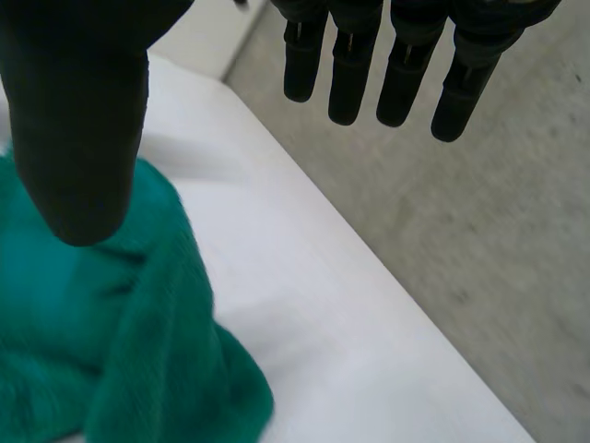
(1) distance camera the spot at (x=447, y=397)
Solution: Somewhere near 51.5 cm.
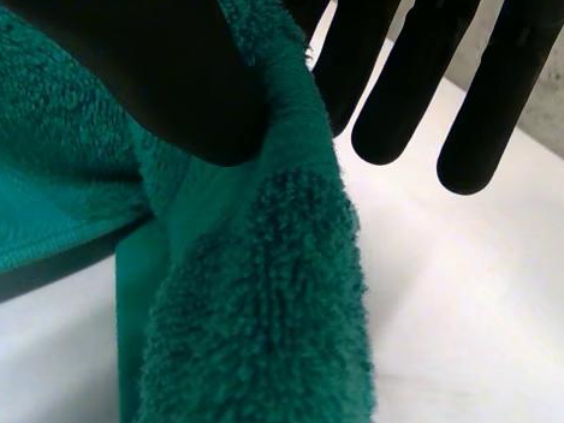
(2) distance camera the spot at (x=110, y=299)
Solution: Somewhere near 20.1 cm.
